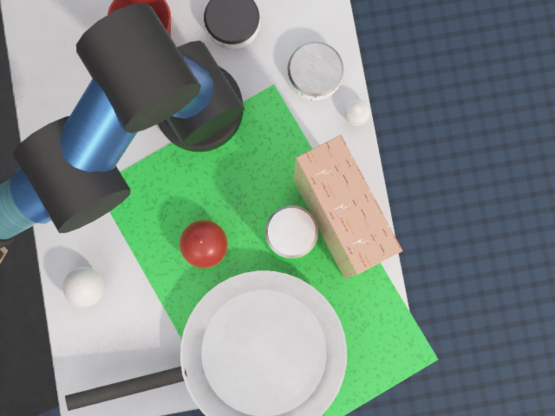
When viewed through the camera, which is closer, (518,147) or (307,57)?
(307,57)

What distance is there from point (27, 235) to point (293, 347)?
961 mm

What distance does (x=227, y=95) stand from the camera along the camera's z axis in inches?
48.59

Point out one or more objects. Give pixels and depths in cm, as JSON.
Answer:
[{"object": "ball", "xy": [83, 287], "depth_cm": 128.2}]

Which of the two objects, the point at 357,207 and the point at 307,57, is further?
the point at 307,57

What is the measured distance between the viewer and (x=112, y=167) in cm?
108.6

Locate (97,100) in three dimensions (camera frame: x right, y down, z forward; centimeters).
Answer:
(-20.6, -12.4, 102.4)

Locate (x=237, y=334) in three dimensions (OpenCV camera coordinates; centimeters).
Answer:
(-6.0, 18.9, 132.7)

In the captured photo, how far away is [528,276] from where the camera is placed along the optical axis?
2.221 m

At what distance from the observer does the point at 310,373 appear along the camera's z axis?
1.321 metres

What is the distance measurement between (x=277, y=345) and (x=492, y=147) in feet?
3.729

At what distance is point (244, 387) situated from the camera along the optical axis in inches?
51.92

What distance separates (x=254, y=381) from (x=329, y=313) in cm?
15.3

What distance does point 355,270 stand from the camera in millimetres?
1134

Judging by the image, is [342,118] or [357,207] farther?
[342,118]

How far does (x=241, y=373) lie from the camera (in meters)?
1.321

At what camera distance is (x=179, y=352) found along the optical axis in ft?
4.363

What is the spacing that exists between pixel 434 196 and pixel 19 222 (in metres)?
1.326
